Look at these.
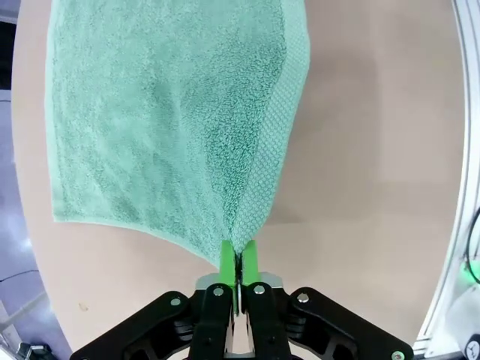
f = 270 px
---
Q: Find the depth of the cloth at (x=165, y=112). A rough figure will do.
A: 26 centimetres, roughly.
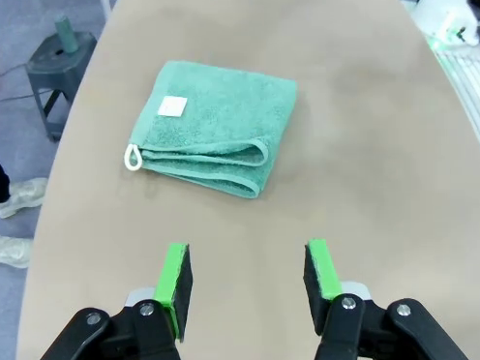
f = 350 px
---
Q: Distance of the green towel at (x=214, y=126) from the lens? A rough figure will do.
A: Looks like 43 centimetres.
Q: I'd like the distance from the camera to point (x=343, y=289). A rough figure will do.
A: It's 11 centimetres away.
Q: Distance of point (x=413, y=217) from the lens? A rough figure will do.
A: The depth is 38 centimetres.
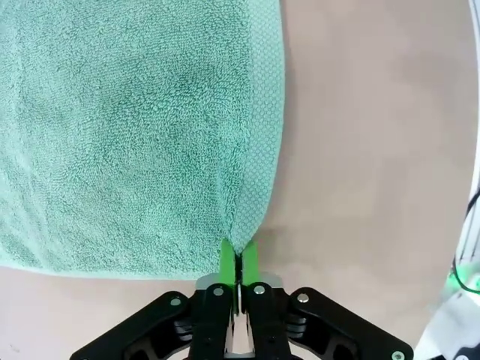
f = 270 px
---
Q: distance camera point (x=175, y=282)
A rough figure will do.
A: It's about 17 centimetres away.
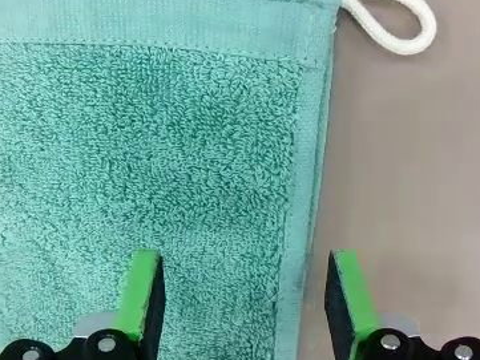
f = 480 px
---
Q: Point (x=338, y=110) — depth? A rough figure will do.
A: Somewhere near 15 centimetres.
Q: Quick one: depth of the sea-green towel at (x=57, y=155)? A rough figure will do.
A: I'd estimate 16 centimetres.
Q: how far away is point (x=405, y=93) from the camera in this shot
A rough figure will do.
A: It's 15 centimetres away.
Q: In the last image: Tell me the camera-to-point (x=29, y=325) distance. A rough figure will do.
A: The depth is 19 centimetres.
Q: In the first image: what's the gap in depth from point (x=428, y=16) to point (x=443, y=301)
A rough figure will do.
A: by 19 centimetres
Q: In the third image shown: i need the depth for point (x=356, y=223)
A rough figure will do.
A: Depth: 16 centimetres.
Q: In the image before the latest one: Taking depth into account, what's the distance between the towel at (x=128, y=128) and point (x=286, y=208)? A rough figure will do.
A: Roughly 10 centimetres.
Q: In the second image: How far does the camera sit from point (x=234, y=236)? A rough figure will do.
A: The camera is 36 centimetres from point (x=234, y=236).
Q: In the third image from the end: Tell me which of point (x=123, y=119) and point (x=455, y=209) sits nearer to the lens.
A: Point (x=455, y=209) sits closer.
